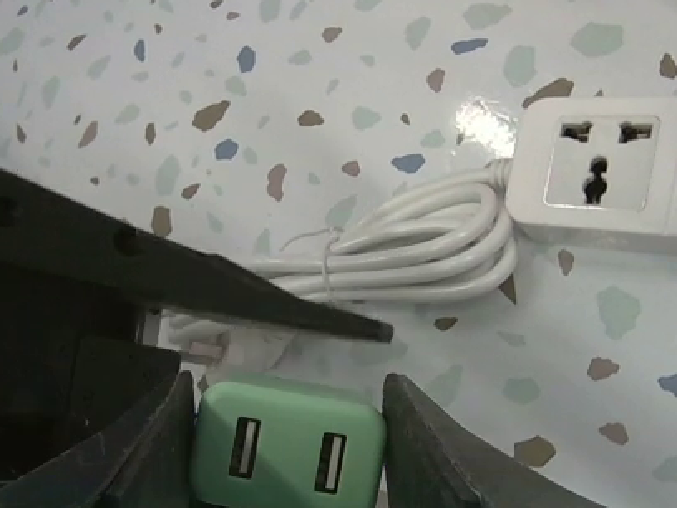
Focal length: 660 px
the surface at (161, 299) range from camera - 17.3 cm
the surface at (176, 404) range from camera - 12.0 cm
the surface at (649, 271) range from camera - 25.3 cm
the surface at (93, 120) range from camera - 42.0 cm
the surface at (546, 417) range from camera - 25.9 cm
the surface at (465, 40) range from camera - 30.6 cm
